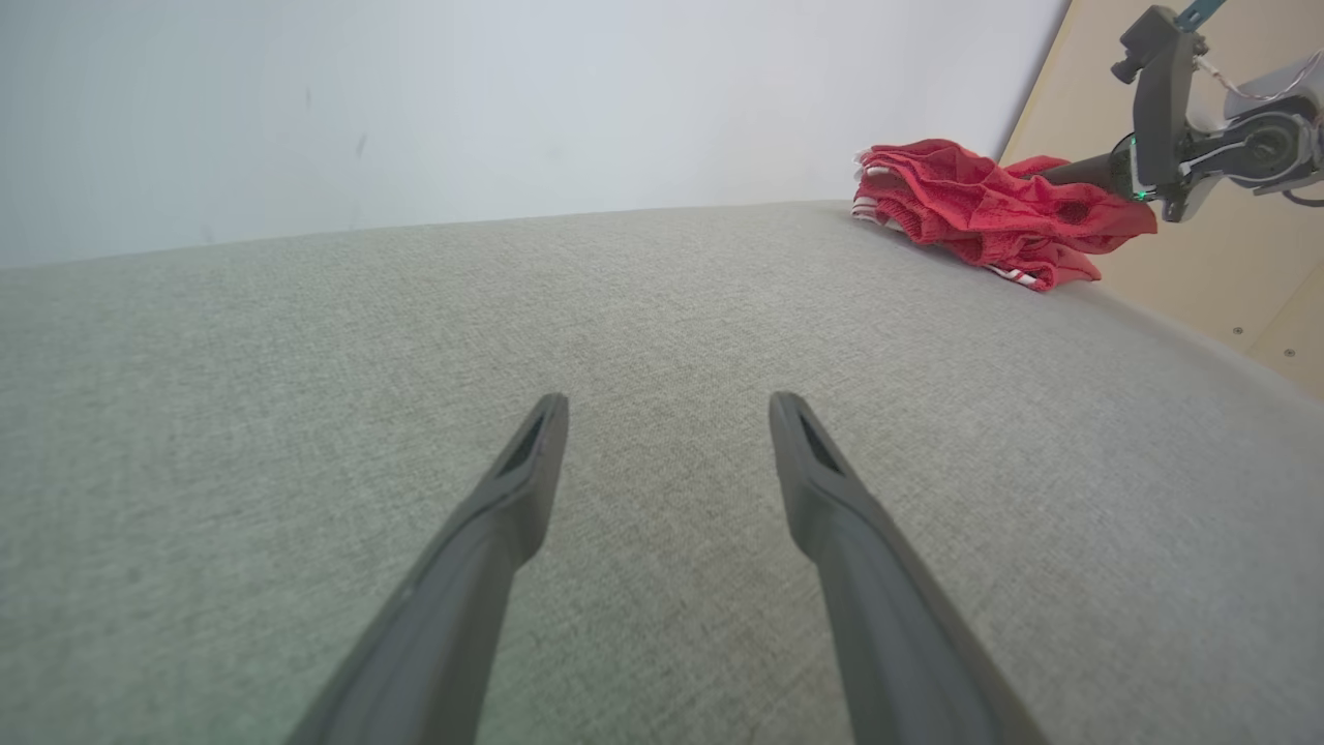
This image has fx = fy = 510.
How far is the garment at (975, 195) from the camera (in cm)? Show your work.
Real size ~ 18.3 cm
Opposite edges: (865, 152), (1113, 250)
Size in the image = sqrt((1113 - 865)**2 + (250 - 152)**2) = 267 px
Depth = focal length * real size / size in the image = 510 * 18.3 / 267 = 35.0 cm
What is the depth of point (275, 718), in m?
0.072
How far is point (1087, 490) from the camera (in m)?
0.153
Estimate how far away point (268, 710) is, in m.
0.072
